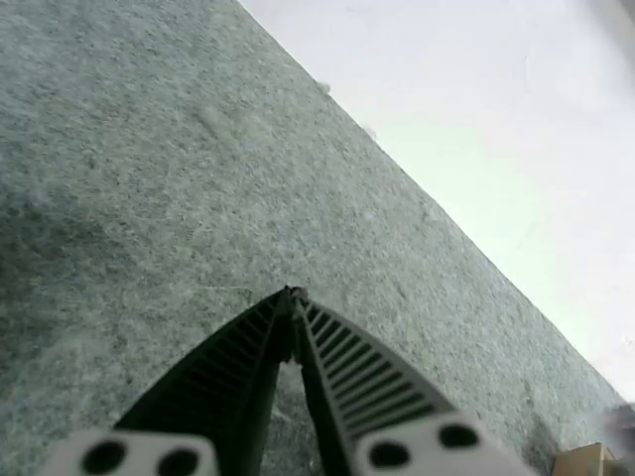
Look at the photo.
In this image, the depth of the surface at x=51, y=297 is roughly 6.9 inches.
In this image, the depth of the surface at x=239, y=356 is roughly 4.1 inches.
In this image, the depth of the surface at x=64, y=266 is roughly 7.3 inches.
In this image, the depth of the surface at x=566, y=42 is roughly 14.5 inches.
